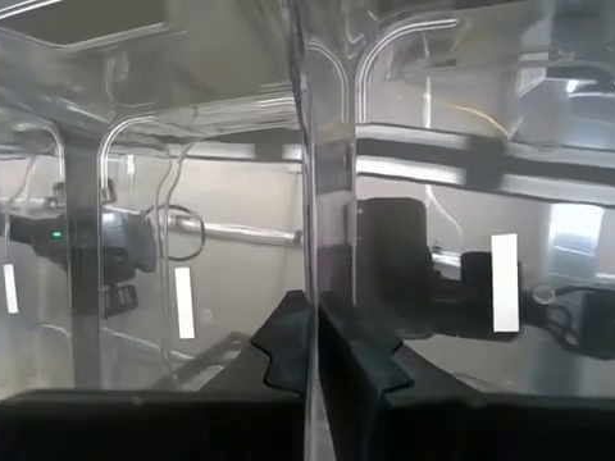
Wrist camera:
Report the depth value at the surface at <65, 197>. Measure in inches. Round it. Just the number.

10

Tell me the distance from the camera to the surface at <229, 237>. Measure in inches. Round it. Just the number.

9

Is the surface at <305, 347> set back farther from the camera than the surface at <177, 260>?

no

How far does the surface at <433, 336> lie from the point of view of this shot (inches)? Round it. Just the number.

7

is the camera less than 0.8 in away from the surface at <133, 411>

no

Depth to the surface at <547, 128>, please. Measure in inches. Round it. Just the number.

7

